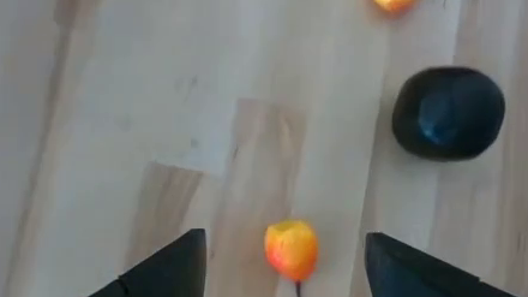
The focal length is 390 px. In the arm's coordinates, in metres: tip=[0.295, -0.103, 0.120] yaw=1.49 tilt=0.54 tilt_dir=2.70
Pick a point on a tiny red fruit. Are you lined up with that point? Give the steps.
Tiny red fruit: at (292, 249)
Where the gripper would land: (228, 243)
Gap right in the picture ≈ 0.030 m
Gap up in the picture ≈ -0.003 m
Picture right, in the arm's axes = (cos(yaw), sin(yaw)) = (cos(1.49), sin(1.49)) = (0.081, 0.997)
Picture up, in the arm's axes = (-sin(yaw), cos(yaw)) = (-0.997, 0.081)
Move = gap right × picture right + gap up × picture up = 0.030 × (0.081, 0.997) + (-0.003) × (-0.997, 0.081) = (0.005, 0.030) m
Goal = tip + move = (0.295, -0.103) + (0.005, 0.030) = (0.300, -0.073) m
Distance to move = √(0.005² + 0.030²) = 0.030 m
Lined up (within 0.02 m)? 0.030 ≥ 0.02, so no
